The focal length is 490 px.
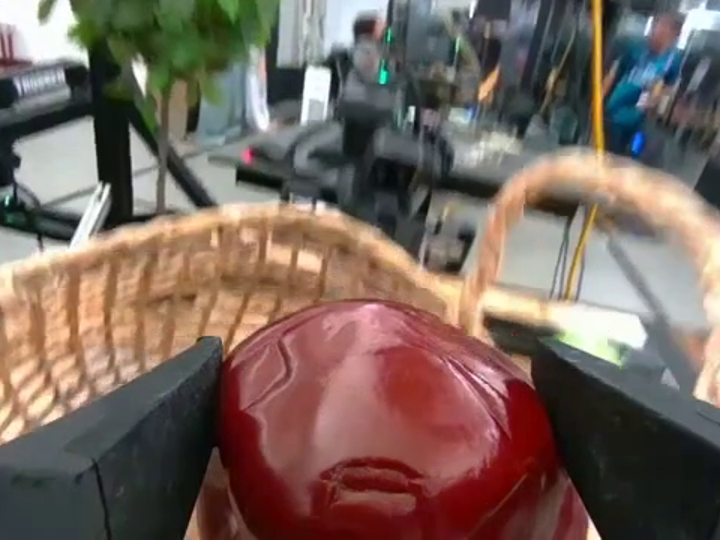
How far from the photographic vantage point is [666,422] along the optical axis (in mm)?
71

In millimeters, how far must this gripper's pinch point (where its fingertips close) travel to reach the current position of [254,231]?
206

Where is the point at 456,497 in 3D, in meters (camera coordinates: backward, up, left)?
(-0.076, -0.035, -0.015)

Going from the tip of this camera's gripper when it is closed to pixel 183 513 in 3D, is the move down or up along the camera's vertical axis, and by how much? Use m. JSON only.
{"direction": "down", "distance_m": 0.023}

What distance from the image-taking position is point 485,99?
1.324m

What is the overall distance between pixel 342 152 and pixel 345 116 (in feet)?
0.130

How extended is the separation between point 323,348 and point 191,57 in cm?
42.5

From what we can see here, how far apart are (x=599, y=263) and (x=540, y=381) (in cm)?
350.5

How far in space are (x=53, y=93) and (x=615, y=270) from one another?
3.249m

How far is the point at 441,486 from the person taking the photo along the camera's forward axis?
7.5 cm

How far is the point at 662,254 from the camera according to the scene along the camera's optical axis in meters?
3.624

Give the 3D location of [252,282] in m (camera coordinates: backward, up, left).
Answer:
(-0.370, -0.010, 0.083)

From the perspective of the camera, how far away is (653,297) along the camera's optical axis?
2895mm

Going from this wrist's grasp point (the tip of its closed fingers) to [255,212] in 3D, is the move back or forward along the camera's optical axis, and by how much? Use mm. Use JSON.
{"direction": "forward", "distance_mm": 176}

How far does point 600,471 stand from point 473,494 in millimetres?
26

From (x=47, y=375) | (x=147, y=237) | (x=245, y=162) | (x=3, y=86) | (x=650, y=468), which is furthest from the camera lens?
(x=245, y=162)

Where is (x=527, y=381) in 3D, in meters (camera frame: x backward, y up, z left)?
(-0.101, -0.023, -0.034)

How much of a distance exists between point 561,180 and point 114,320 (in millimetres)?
316

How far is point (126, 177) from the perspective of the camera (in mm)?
644

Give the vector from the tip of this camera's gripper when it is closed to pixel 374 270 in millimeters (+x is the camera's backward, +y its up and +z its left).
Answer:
(-193, 19, -3)

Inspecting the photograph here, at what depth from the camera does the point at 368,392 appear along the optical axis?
0.082 metres

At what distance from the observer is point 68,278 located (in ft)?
0.801

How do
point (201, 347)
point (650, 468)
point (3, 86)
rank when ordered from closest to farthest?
point (650, 468), point (201, 347), point (3, 86)

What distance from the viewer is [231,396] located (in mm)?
90

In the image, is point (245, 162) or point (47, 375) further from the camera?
point (245, 162)

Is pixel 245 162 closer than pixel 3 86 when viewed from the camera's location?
No

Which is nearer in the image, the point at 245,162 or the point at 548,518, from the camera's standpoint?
the point at 548,518
